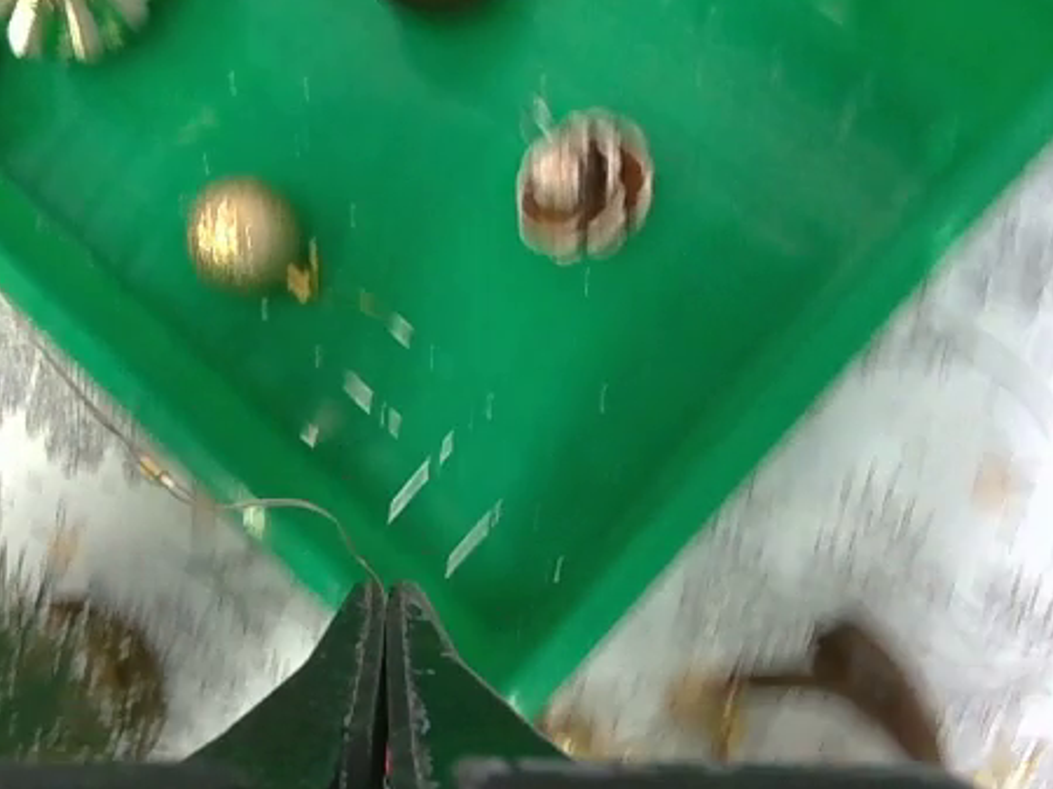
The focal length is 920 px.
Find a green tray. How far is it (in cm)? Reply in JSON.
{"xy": [838, 83], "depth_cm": 28.1}
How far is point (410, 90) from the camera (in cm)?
31.7
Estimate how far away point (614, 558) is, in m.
0.25
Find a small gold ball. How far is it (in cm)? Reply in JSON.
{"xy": [246, 244], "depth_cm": 29.4}
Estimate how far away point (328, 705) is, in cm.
9.2
